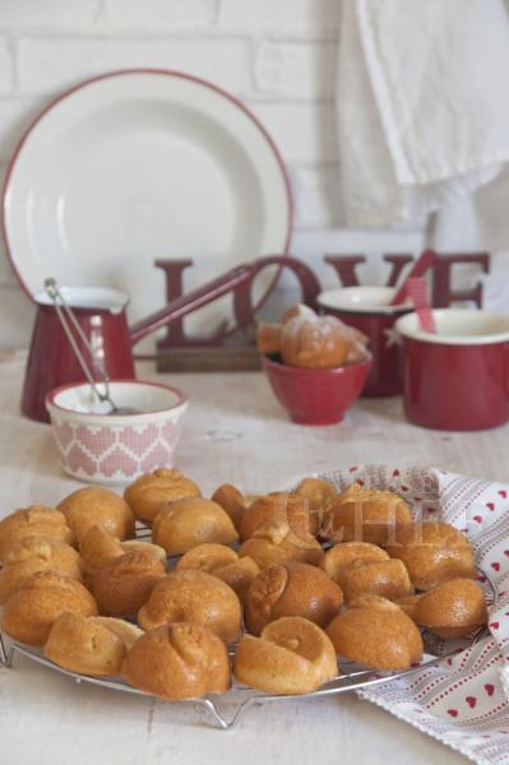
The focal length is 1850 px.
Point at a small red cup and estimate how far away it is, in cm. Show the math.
Location: (317, 389)
Edges: (272, 388), (360, 390)
Size in pixels = √((360 − 272)² + (390 − 388)²) = 88 px
Physical size ≈ 7.8 cm
Distance from the camera = focal length × physical size ÷ size in pixels = 1850 × 7.8 ÷ 88 = 164.0 cm
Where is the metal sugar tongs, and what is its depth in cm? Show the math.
Location: (86, 342)
Edges: (46, 279), (118, 413)
Size in pixels = √((118 − 46)² + (413 − 279)²) = 152 px
Physical size ≈ 13.5 cm
Distance from the camera = focal length × physical size ÷ size in pixels = 1850 × 13.5 ÷ 152 = 164.3 cm
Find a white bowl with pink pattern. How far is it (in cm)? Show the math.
Location: (116, 432)
Edges: (54, 435), (181, 423)
Size in pixels = √((181 − 54)² + (435 − 423)²) = 128 px
Physical size ≈ 10.4 cm
Distance from the camera = focal length × physical size ÷ size in pixels = 1850 × 10.4 ÷ 128 = 150.3 cm
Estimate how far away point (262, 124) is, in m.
1.880
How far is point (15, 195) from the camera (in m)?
1.865
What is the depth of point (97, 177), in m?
1.886
